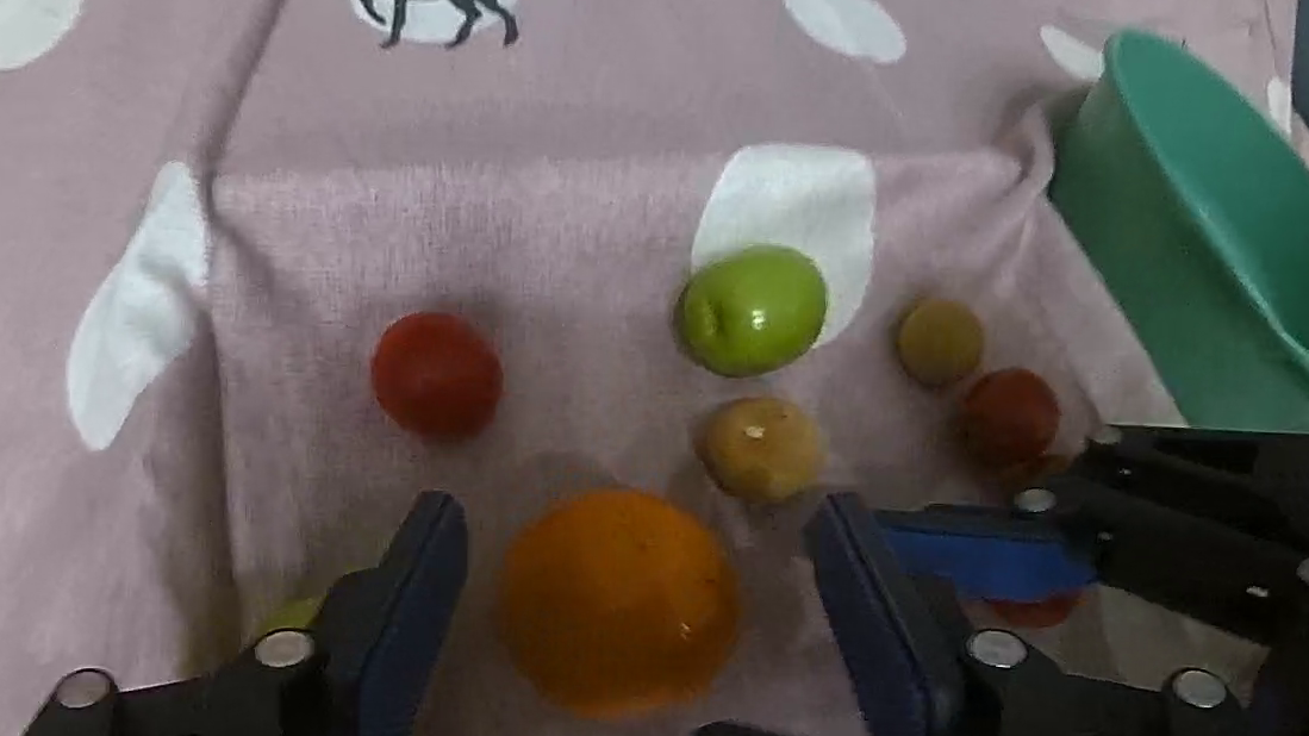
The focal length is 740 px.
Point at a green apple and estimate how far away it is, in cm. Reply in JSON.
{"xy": [750, 315], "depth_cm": 18.3}
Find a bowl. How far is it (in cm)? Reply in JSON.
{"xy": [1220, 320], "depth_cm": 19.0}
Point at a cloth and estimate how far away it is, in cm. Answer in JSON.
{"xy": [75, 218], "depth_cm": 17.0}
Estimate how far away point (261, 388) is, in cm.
15.1
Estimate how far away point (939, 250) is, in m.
0.234
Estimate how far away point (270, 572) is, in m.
0.133
